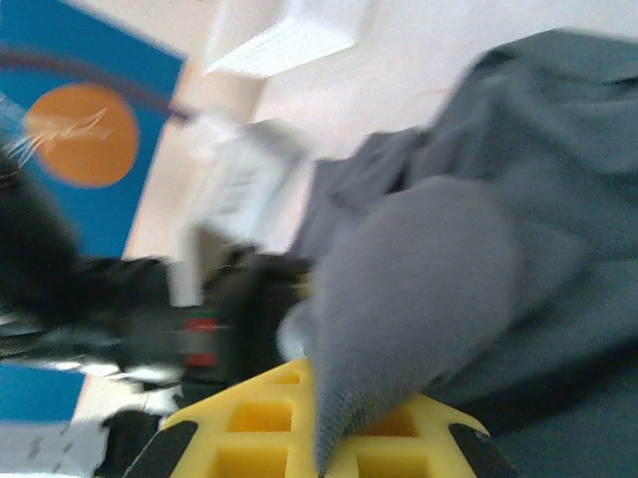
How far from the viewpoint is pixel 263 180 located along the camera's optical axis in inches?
5.75

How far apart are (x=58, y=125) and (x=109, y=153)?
0.262 feet

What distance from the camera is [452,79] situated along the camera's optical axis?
0.336 metres

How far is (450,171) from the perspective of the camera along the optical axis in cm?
28.6

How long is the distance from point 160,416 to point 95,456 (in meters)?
0.081

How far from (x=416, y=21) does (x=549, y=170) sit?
254 mm

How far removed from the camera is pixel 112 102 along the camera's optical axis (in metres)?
0.639

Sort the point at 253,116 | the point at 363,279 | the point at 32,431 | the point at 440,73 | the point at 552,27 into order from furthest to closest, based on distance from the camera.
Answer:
the point at 253,116, the point at 32,431, the point at 440,73, the point at 552,27, the point at 363,279

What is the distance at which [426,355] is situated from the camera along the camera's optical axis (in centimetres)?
8.4

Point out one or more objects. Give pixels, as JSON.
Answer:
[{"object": "blue wall panel", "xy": [90, 60]}]

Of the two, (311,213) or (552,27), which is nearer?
(552,27)

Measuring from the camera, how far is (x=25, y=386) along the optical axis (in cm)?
67.1

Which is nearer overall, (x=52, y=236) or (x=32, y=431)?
(x=52, y=236)

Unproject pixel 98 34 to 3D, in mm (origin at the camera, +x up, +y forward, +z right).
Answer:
(322, 610, -344)

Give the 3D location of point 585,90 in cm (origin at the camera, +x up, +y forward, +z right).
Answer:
(9.0, 23.4, 16.2)

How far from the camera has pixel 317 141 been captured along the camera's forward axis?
0.495 m

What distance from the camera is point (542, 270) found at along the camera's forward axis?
7.48 inches

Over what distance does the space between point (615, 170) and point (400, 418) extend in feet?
0.642
